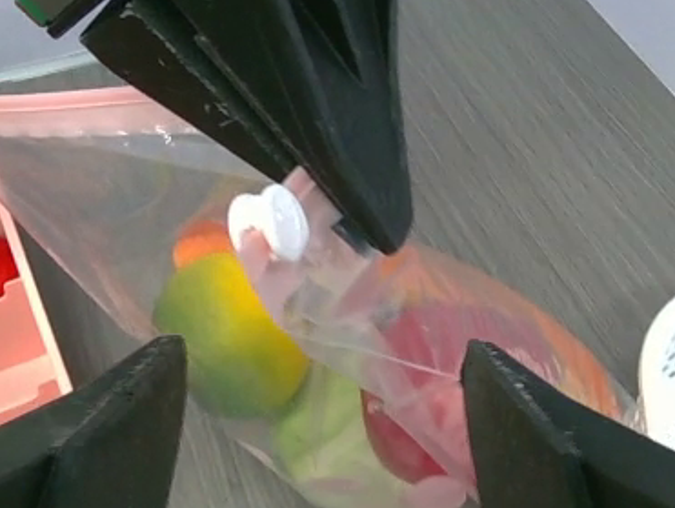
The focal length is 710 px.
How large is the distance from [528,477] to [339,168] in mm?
75

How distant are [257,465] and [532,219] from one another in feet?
0.82

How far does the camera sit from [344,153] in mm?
151

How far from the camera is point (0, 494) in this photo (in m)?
0.07

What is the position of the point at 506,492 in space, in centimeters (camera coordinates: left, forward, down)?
(-2.7, 11.3, 3.8)

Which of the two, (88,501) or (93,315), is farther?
(93,315)

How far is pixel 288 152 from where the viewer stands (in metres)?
0.16

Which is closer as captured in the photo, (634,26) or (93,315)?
(93,315)

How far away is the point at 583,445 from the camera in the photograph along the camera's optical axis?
9.0 centimetres

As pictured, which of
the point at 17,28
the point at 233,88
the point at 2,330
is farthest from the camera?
the point at 17,28

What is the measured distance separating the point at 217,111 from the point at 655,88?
52.4cm

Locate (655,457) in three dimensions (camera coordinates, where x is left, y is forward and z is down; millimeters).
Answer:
(-39, 86, 25)

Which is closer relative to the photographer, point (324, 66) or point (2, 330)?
point (324, 66)

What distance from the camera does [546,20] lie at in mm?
619

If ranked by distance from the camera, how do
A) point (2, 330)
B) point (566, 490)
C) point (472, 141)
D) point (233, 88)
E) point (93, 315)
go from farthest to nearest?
point (472, 141), point (93, 315), point (2, 330), point (233, 88), point (566, 490)

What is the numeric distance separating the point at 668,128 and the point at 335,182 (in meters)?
0.48

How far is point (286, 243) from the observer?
149 millimetres

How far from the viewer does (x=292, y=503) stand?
1.222 ft

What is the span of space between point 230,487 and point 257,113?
275 mm

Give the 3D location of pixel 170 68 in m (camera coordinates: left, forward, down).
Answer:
(0.034, 0.147, -0.038)

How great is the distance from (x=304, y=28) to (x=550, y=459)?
0.10 metres

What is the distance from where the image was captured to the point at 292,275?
0.16 m

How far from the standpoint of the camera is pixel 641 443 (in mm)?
92
